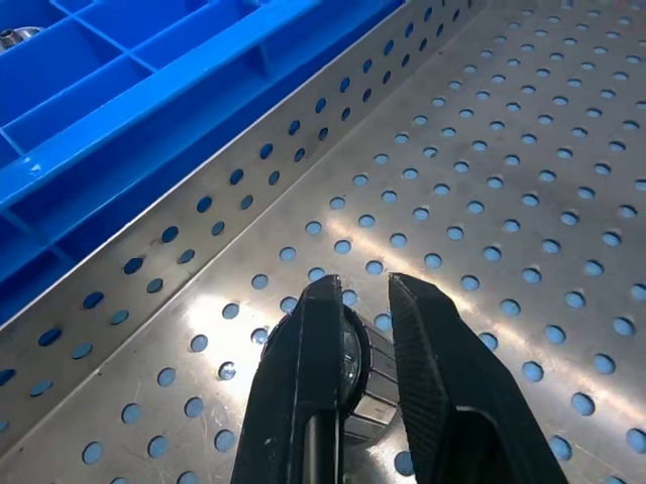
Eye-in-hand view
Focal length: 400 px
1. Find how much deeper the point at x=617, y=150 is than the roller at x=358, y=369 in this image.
About 88 mm.
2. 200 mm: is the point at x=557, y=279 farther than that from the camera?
No.
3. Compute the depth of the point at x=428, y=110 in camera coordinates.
201 mm or so.
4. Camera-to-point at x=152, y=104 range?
I'd estimate 126 mm.
